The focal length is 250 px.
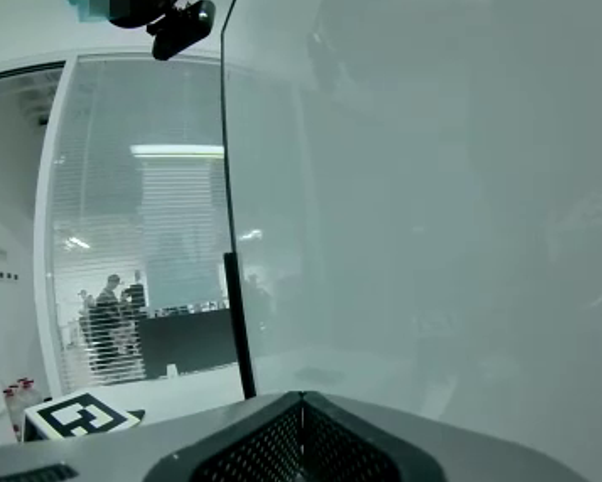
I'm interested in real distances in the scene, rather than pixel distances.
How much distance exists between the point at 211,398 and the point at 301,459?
2.350ft

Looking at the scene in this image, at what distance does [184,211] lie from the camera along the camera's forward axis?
1070 mm

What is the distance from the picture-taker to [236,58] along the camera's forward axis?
407 millimetres

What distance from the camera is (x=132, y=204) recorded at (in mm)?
973

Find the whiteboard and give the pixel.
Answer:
(540, 187)

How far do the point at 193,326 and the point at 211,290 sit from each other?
0.574ft

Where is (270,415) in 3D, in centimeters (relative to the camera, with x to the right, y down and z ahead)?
(-1.2, 6.6, 8.3)

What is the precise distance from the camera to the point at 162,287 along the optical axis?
3.145 ft

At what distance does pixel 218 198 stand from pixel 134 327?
668 millimetres

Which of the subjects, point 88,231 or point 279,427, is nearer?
point 279,427

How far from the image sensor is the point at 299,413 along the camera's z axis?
3.57 inches

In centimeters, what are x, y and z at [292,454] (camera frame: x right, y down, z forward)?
(-0.4, 8.8, 8.5)

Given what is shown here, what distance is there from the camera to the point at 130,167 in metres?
0.995

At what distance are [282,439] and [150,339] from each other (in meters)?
0.993

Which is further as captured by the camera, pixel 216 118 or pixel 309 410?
pixel 216 118

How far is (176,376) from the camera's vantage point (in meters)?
0.841

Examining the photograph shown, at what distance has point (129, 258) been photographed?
924mm

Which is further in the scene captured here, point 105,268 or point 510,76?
point 105,268
